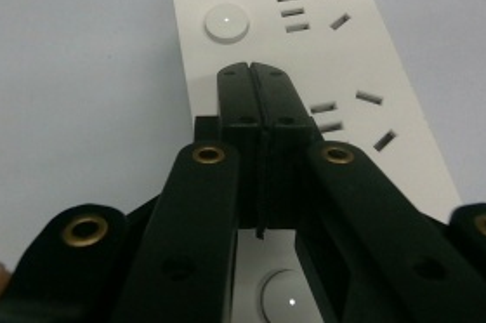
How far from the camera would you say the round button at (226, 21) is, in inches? Estimated at 4.9 in.
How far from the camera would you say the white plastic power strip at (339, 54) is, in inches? Estimated at 4.7 in.
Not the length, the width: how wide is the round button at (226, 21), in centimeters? I'd put it at 1.4 cm.
